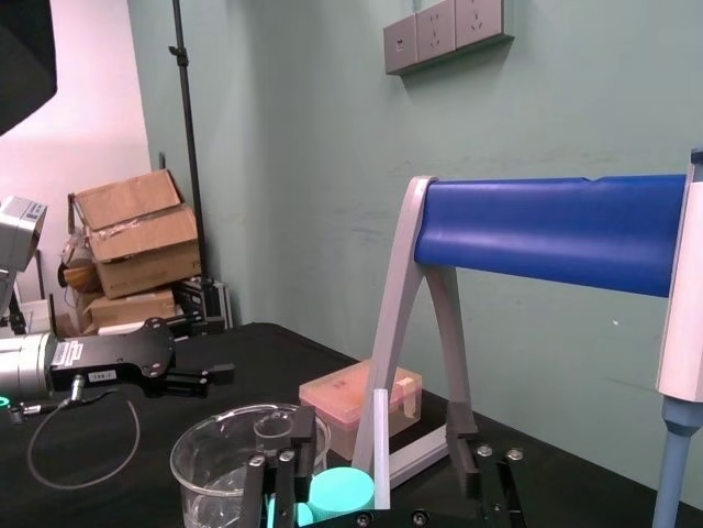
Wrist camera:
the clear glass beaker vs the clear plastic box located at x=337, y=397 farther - The clear plastic box.
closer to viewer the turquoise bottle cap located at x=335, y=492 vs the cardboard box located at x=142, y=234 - The turquoise bottle cap.
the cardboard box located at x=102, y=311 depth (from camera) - 160.6 centimeters.
